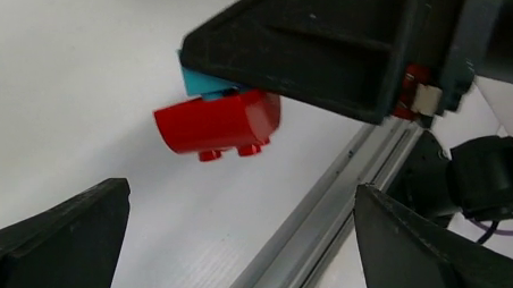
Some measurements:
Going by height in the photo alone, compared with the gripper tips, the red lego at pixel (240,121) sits higher.
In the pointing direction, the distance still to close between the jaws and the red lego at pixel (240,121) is 0.02 m.
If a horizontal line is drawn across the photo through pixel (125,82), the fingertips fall below it.
